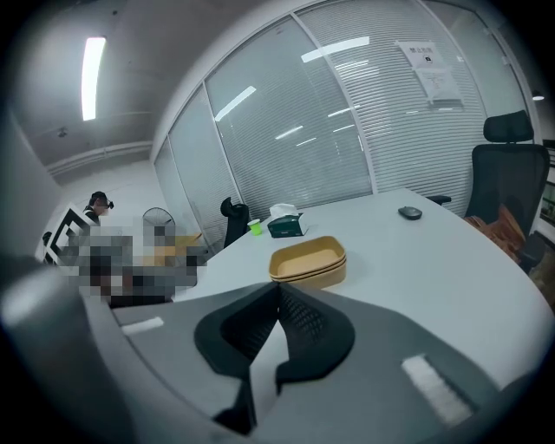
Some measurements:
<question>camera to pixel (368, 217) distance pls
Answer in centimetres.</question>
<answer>~46.2 cm.</answer>
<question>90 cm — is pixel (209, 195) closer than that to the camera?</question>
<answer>No.</answer>
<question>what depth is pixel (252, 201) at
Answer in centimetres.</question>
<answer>~119.1 cm.</answer>
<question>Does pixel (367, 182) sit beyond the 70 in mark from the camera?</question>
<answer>No.</answer>
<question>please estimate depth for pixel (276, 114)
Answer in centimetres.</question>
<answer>~80.4 cm.</answer>
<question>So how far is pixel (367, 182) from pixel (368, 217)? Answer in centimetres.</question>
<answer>~40.4 cm.</answer>
